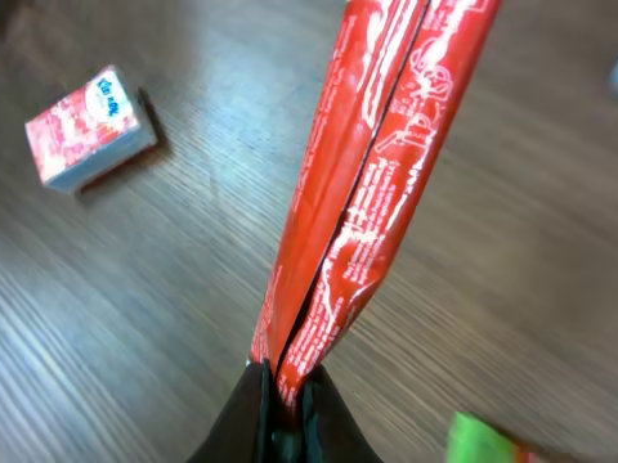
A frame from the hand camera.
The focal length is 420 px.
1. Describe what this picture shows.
A dark gripper holds a long, shiny red packet with white print above a wood-grain surface, with a small box and a partly visible green item nearby.
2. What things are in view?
A red packet, dark gripper fingers, a small pink and white box, a green item at the edge and a wood-grain surface.
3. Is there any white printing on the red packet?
Yes, it has white text and drawings on it.
4. Quick one: how much further out is the spot at 129,183 than the spot at 398,268?
43 mm
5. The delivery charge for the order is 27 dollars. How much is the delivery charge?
27 dollars
6. Estimate the camera's range to the long red snack packet seen at 370,193.
75 mm
